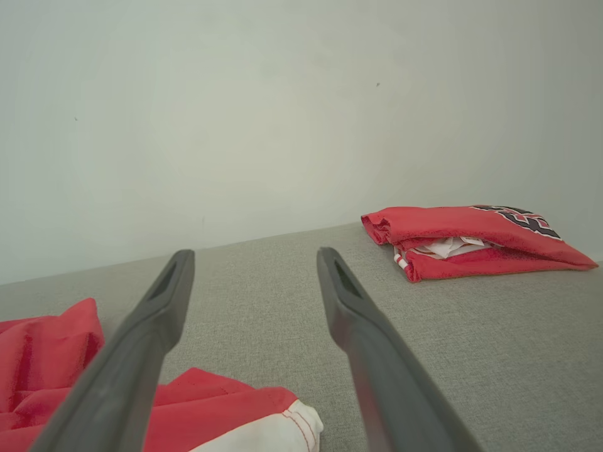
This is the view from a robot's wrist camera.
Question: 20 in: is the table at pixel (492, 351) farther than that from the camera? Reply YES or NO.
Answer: NO

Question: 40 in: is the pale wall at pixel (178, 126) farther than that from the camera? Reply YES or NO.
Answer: NO

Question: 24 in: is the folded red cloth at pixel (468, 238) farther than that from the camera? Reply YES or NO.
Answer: NO

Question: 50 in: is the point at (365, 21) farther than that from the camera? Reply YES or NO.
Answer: NO

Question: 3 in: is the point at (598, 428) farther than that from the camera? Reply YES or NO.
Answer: YES

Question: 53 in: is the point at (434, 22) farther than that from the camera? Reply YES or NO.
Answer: NO

